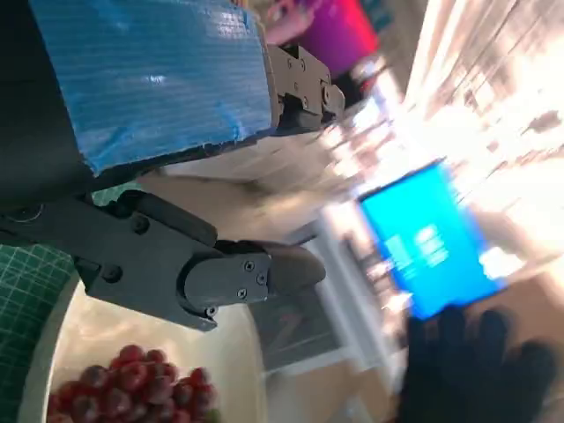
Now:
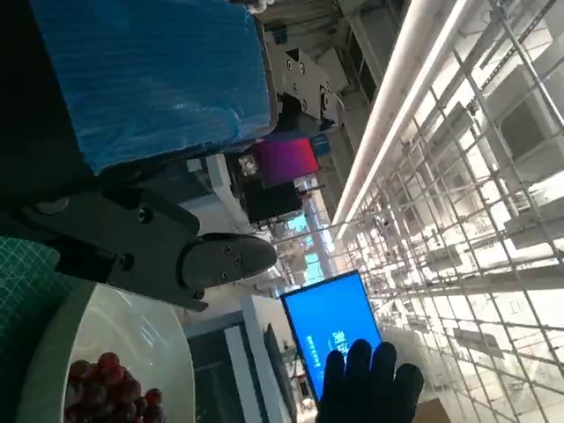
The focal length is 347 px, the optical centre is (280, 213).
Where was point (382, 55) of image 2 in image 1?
out of view
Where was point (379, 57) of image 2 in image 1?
out of view
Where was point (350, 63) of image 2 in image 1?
out of view
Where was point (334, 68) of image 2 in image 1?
out of view
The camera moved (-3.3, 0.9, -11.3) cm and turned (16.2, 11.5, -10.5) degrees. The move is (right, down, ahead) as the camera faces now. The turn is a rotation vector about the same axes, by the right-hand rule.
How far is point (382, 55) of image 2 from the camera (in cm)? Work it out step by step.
Same point in image 1: out of view, so can't triangulate
Estimated depth ~ 430.2 cm
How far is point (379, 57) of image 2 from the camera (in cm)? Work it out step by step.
Same point in image 1: out of view, so can't triangulate
Estimated depth ~ 429.2 cm
